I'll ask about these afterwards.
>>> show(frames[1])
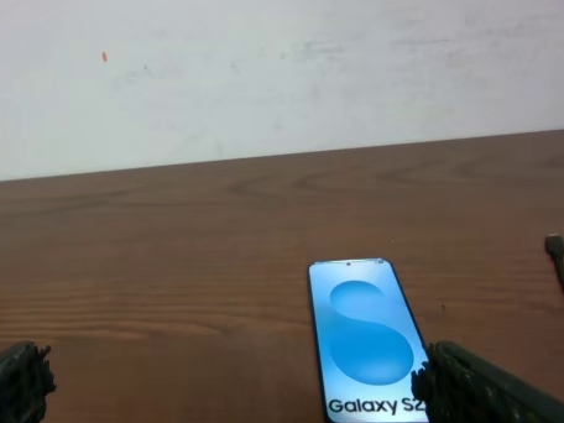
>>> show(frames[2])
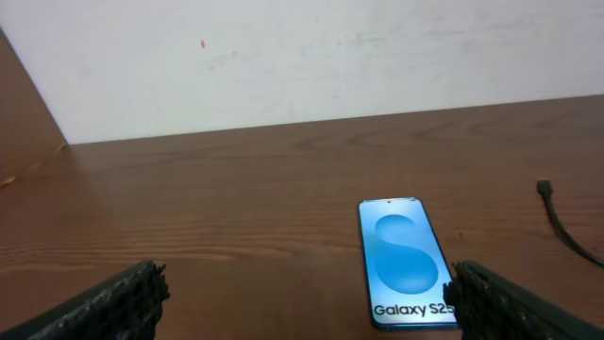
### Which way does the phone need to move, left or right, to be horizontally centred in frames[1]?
left

